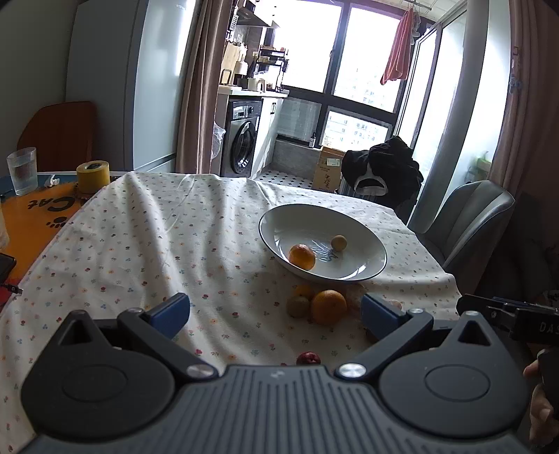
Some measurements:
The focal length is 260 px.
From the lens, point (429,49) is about 157.8 cm away.
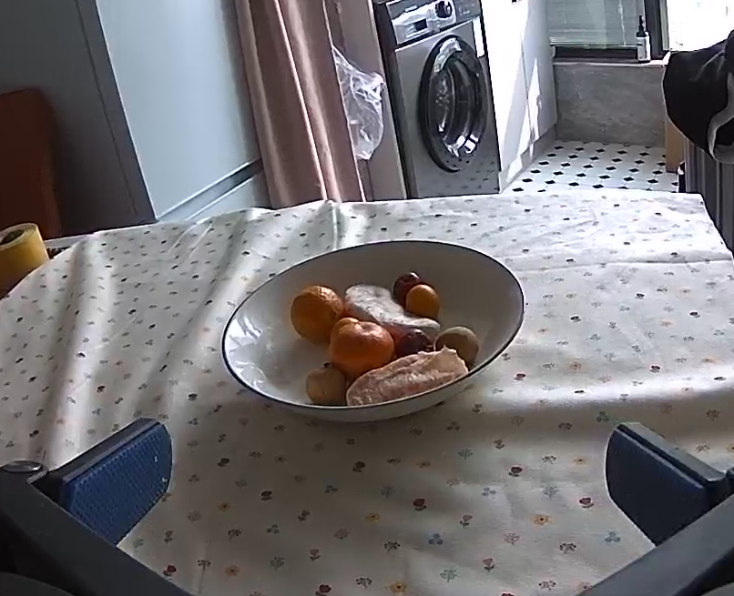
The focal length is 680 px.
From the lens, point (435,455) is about 38.9 cm away.
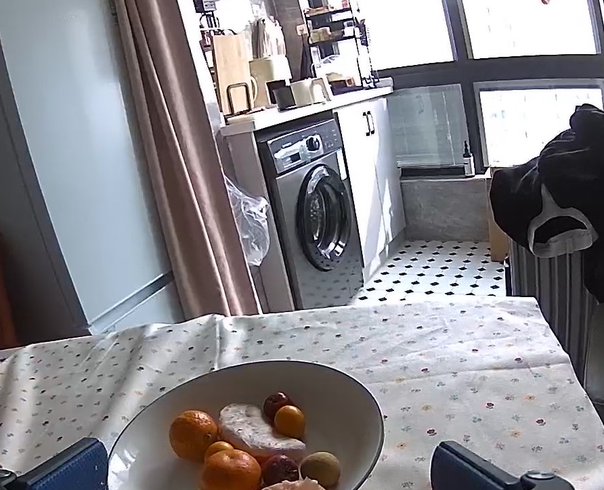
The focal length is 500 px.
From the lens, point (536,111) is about 255.3 cm away.
